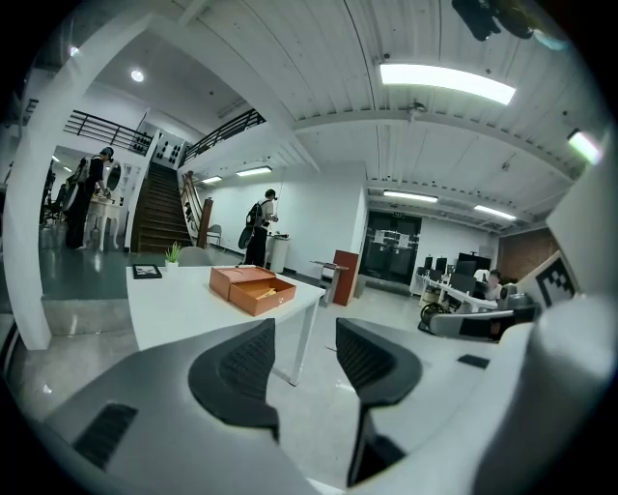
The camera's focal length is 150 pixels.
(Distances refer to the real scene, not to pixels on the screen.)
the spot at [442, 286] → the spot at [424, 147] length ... 2.5 metres
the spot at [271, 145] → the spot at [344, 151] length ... 1.5 metres
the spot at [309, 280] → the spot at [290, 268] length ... 0.6 metres
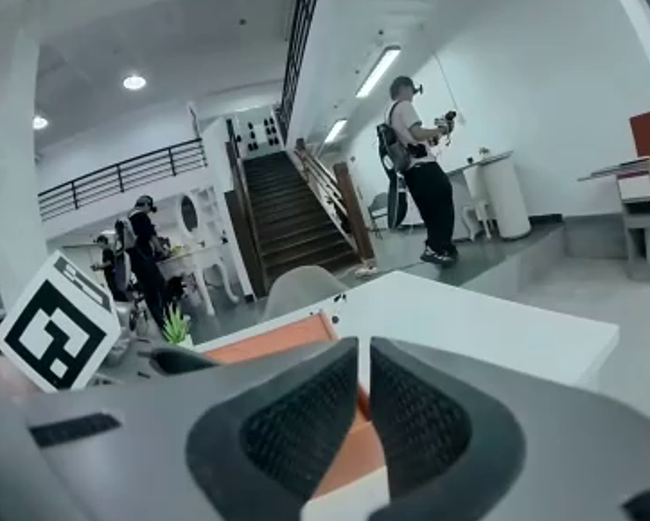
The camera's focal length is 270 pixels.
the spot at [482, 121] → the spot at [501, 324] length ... 2.8 metres
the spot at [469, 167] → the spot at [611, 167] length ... 1.4 metres
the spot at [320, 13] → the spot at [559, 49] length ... 2.3 metres
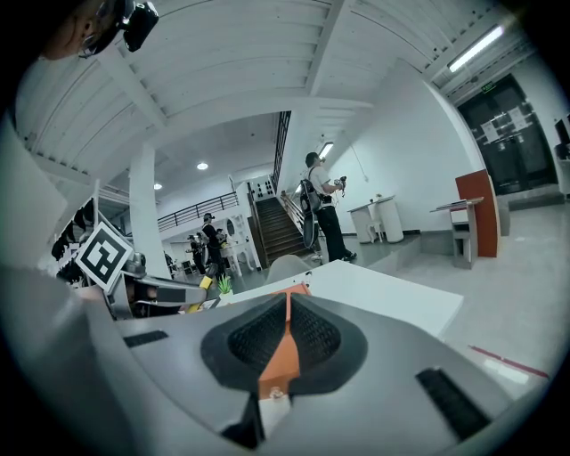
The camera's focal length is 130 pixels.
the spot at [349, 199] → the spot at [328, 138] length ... 1.7 metres
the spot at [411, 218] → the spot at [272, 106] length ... 2.8 metres
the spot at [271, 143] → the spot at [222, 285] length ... 8.1 metres
